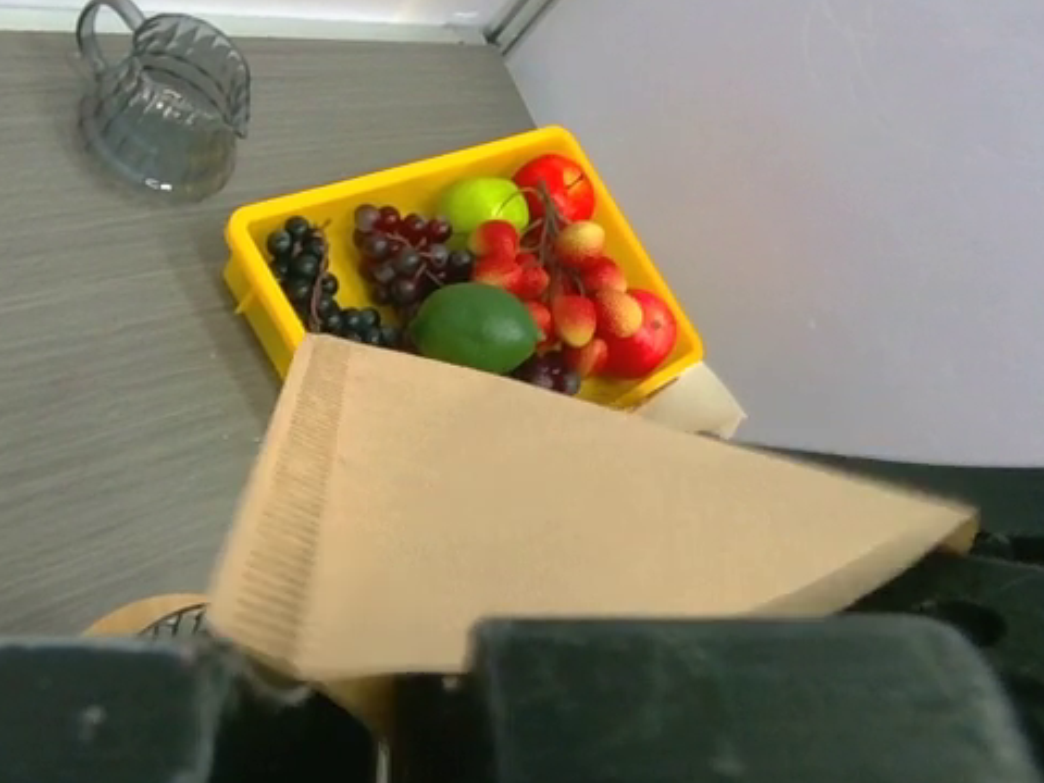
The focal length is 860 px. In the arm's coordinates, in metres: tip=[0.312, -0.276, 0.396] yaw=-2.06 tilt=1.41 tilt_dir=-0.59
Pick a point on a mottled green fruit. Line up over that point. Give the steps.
Mottled green fruit: at (477, 327)
Where the gripper would land: (32, 742)
Offset right in the image ≈ 0.213 m
Offset up in the image ≈ 0.260 m
Image right, in the arm's axes = (cos(yaw), sin(yaw)) = (cos(-2.06), sin(-2.06)) = (-0.470, -0.883)
Image up, in the arm's axes = (-sin(yaw), cos(yaw)) = (0.883, -0.470)
Move = offset right * image right + offset up * image up = 0.213 * (-0.470, -0.883) + 0.260 * (0.883, -0.470) = (0.129, -0.310) m
Goal = tip + move = (0.312, -0.276) + (0.129, -0.310) = (0.441, -0.586) m
Distance to move = sqrt(0.129^2 + (-0.310)^2) = 0.336 m
Lined up to begin with (within 0.02 m)? 0.336 >= 0.02, so no
